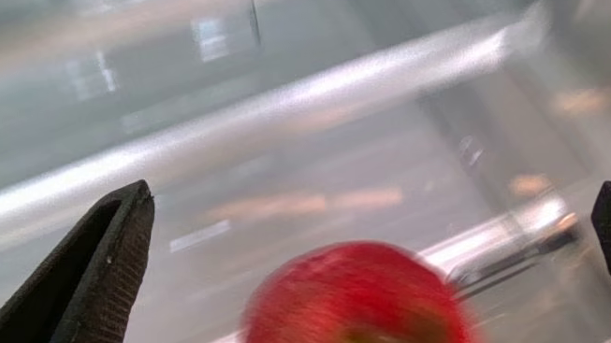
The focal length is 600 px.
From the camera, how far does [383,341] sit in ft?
0.590

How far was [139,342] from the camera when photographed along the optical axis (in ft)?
0.835

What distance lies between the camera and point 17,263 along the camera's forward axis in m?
0.251

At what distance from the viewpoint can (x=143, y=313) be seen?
0.259 meters
